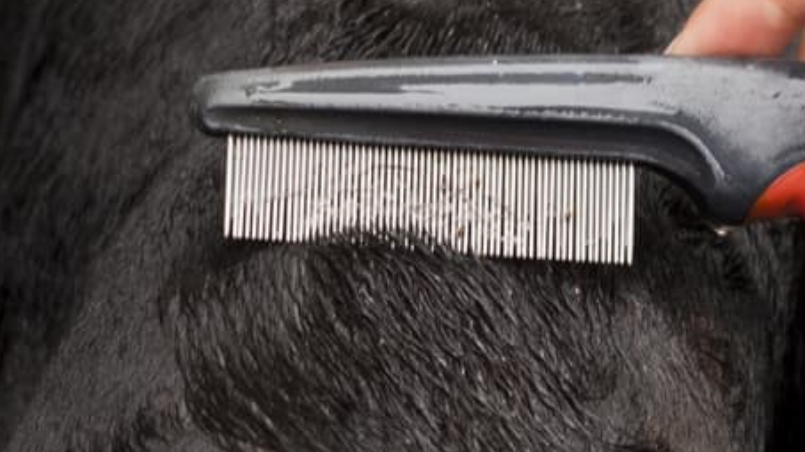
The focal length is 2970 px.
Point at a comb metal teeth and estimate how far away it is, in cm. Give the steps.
Pixel: (432, 198)
Edge pixels: (226, 180), (635, 212)
Apparent size = √((635 - 226)² + (212 - 180)²) = 410 px
Actual size ≈ 7.1 cm
Distance = focal length × actual size / apparent size = 2970 × 7.1 / 410 = 51.4 cm
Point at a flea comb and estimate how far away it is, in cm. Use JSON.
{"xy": [672, 127], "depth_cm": 51.4}
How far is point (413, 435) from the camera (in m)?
0.48
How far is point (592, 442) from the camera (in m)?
0.49
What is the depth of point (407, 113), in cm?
50.8
